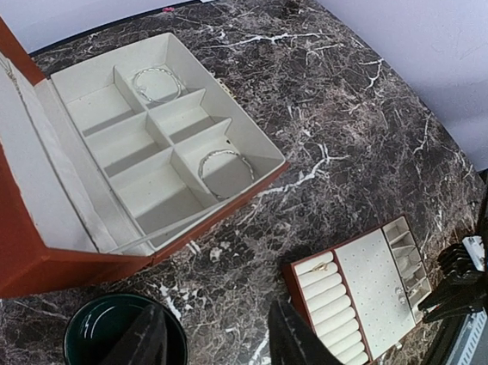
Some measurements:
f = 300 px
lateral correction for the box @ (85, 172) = left
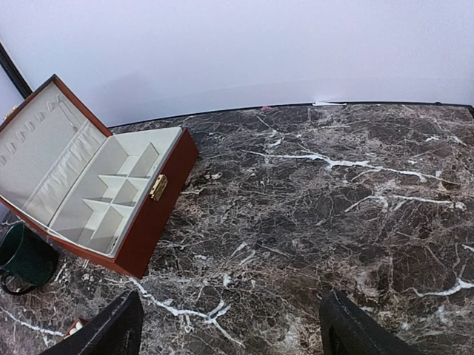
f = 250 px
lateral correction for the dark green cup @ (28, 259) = left
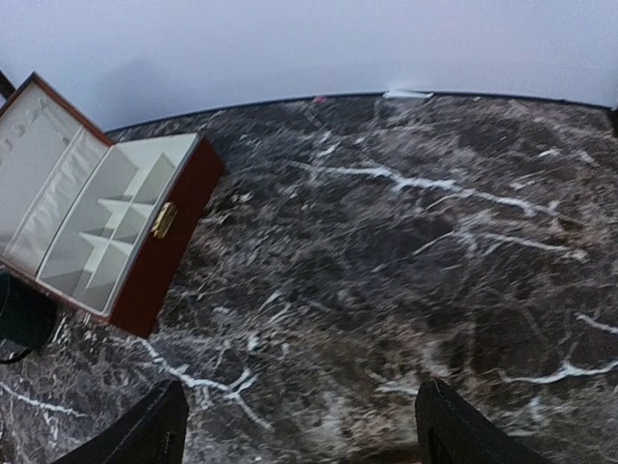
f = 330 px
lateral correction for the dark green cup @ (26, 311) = left
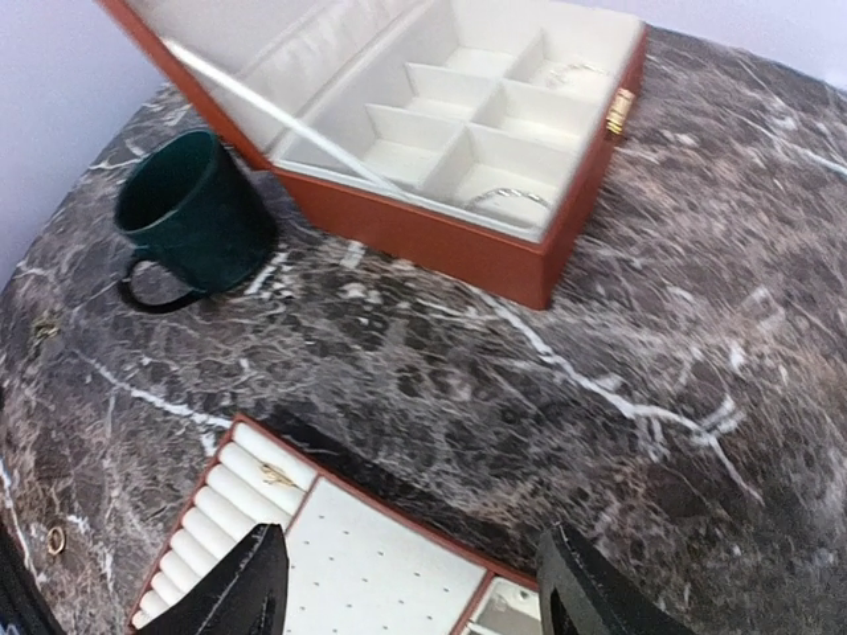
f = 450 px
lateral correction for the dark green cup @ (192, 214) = left
